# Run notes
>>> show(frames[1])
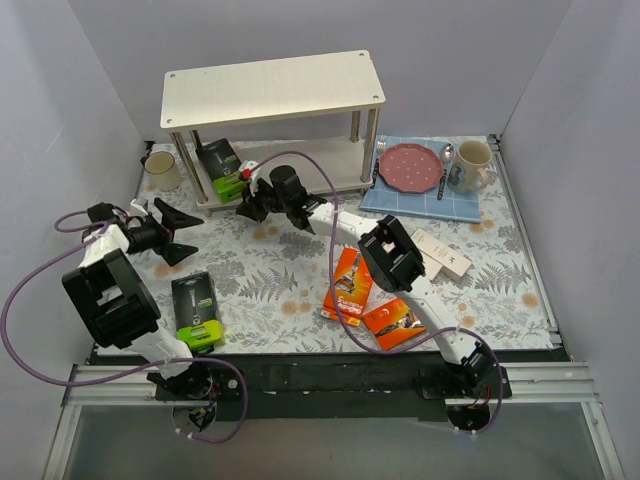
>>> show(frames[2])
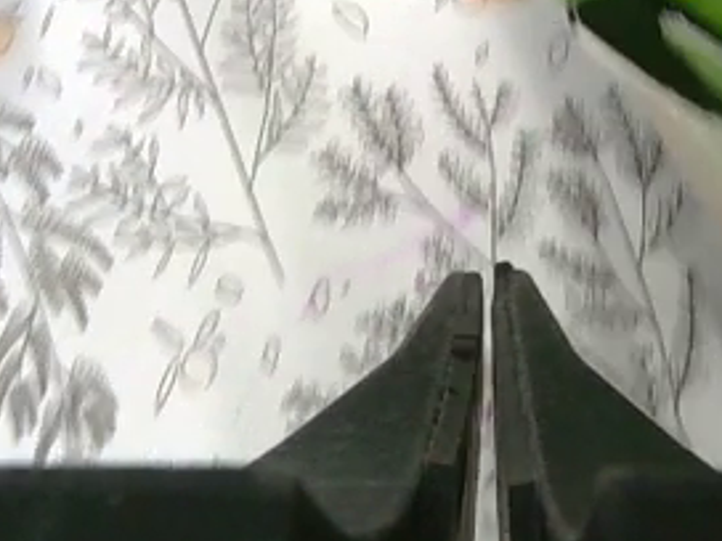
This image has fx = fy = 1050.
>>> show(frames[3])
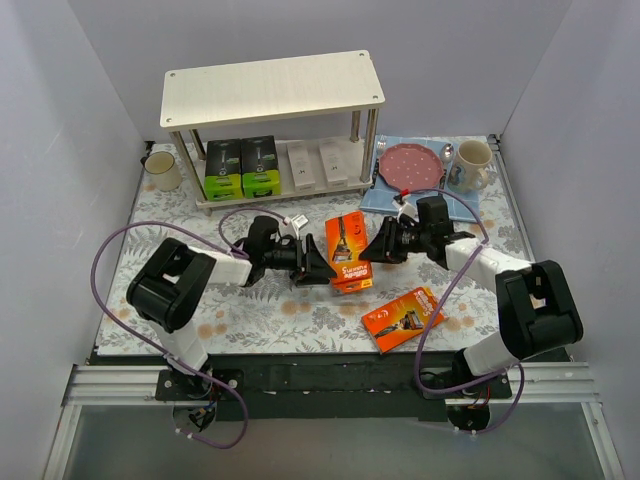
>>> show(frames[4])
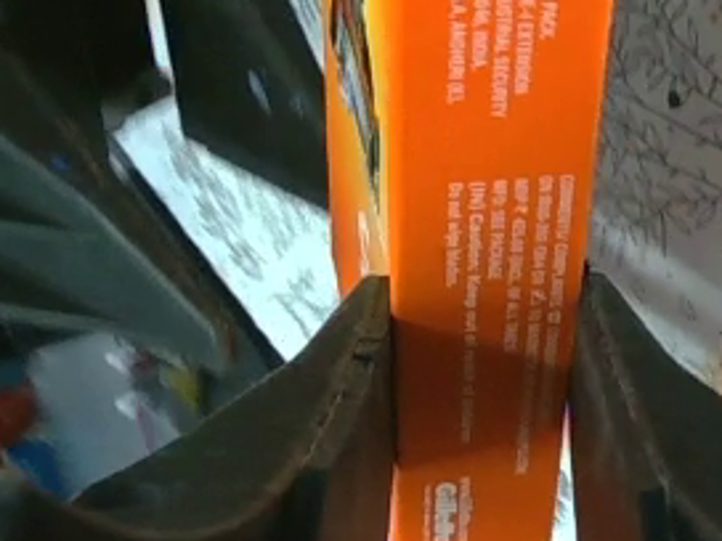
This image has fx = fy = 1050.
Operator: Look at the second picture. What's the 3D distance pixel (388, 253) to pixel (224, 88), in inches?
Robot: 2.3 inches
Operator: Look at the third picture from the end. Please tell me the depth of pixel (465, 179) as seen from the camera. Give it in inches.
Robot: 8.9 inches
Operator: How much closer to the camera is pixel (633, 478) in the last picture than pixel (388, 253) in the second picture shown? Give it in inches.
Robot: 5.8 inches
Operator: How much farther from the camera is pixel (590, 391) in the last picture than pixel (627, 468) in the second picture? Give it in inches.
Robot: 1.1 inches
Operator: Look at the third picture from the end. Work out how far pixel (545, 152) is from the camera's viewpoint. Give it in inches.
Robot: 8.8 inches
